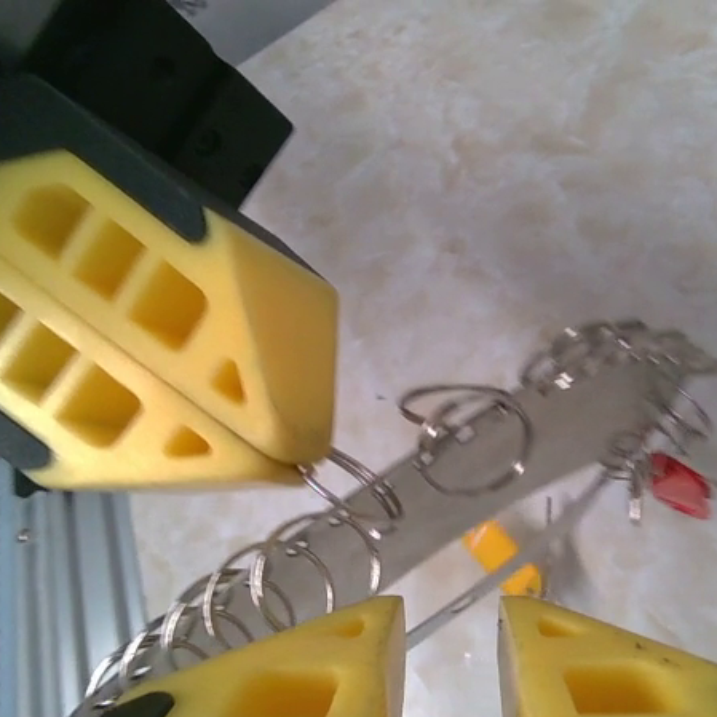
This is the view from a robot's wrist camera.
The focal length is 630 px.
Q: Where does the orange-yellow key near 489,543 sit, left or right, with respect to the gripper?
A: right
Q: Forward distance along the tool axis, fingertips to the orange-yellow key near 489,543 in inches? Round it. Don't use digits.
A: six inches
